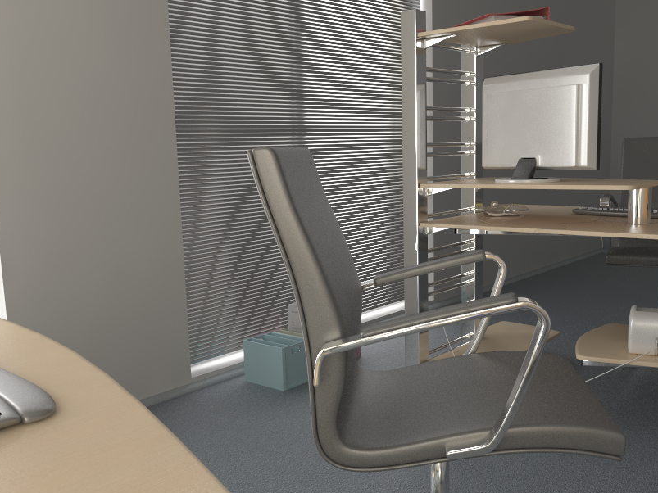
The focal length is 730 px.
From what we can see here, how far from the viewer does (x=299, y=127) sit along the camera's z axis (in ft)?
12.3

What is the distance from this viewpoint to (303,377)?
3.26 m

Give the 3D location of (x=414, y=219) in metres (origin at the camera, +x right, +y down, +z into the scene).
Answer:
(0.35, -0.11, 2.98)

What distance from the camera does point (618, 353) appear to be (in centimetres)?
262

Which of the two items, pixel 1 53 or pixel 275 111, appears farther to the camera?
pixel 275 111

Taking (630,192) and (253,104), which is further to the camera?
(253,104)

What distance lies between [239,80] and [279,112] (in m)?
0.29

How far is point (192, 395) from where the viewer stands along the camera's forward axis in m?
3.14

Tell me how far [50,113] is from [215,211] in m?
0.93

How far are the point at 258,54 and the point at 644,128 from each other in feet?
14.9

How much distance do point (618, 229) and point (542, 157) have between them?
41 cm

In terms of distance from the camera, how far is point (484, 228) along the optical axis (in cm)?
277

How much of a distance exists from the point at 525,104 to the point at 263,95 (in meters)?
1.31

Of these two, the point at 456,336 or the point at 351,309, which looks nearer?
the point at 351,309

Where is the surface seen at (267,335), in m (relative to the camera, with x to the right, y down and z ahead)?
(-0.29, 0.42, 3.38)

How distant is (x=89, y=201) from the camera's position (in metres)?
2.78

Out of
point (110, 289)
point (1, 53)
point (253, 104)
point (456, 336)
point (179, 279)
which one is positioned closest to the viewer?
point (1, 53)

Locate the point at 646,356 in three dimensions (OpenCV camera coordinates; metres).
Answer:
(1.12, 0.39, 2.57)

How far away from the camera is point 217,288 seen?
339cm

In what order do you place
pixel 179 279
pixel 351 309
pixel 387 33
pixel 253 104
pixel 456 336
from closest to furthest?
1. pixel 351 309
2. pixel 179 279
3. pixel 253 104
4. pixel 456 336
5. pixel 387 33

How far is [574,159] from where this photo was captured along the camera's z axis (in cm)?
266

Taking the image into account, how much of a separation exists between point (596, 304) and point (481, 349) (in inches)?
70.3

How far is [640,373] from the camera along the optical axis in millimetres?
3276
